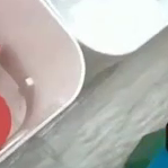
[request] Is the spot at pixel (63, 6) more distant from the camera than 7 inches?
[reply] Yes
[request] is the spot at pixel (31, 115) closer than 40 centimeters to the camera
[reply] Yes
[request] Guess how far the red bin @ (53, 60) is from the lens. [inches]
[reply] That's 7.6 inches.
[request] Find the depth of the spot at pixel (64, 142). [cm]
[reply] It's 24.1 centimeters away.
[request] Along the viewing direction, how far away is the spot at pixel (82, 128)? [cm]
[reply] About 24.8 centimeters from the camera.
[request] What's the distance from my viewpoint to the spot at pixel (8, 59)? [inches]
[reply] Depth: 9.0 inches.
